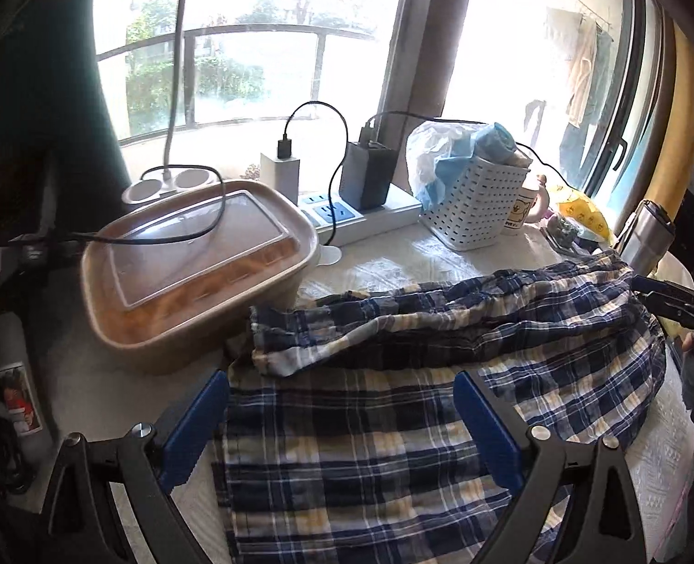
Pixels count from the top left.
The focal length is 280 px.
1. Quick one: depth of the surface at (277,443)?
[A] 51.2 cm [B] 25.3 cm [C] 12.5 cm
C
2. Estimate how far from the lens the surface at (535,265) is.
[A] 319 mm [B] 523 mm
A
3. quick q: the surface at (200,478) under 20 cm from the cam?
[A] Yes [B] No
A
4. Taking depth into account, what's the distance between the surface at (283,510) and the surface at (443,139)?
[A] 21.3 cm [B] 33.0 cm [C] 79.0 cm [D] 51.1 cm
B
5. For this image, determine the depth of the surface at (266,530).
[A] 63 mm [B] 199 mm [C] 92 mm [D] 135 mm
C
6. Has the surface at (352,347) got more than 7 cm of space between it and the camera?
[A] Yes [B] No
A
